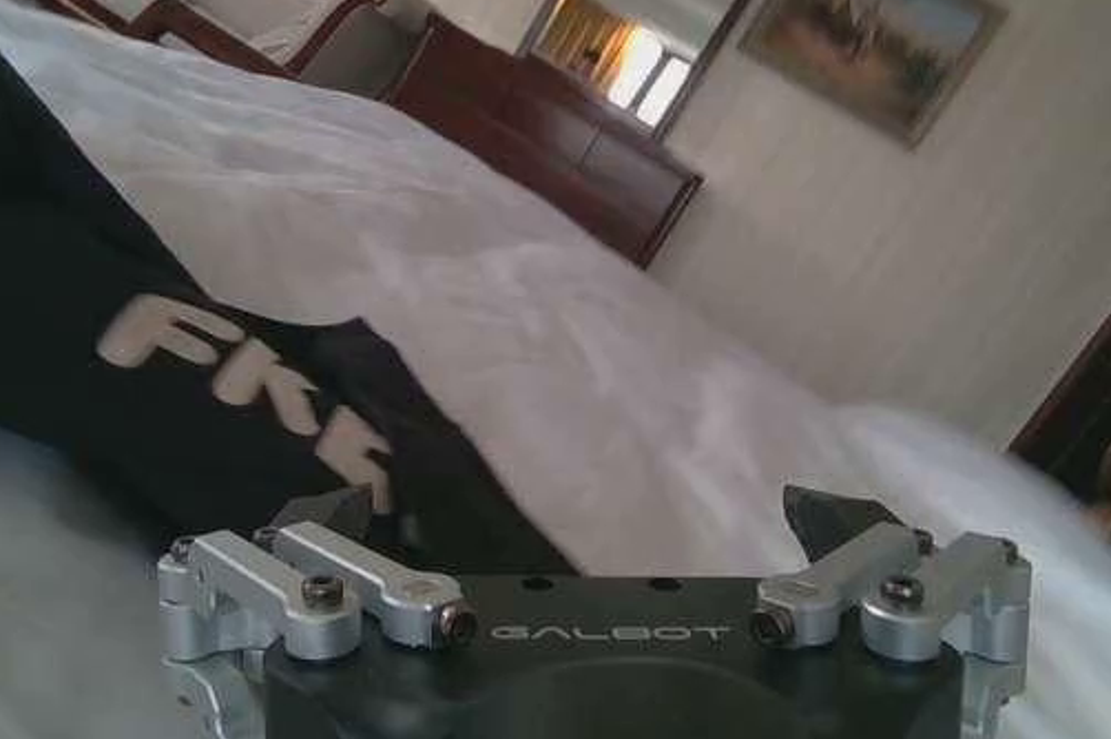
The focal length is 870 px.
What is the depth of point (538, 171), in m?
3.13
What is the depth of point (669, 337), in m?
1.07
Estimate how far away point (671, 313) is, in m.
1.26
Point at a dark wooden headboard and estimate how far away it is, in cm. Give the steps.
Position in the image: (507, 107)
Edge pixels: (418, 50), (676, 218)
Span in pixels = sqrt((676 - 418)^2 + (218 - 50)^2) = 308 px
True span: about 112.2 cm
Distance = focal length * true span / span in pixels = 870 * 112.2 / 308 = 316.9 cm
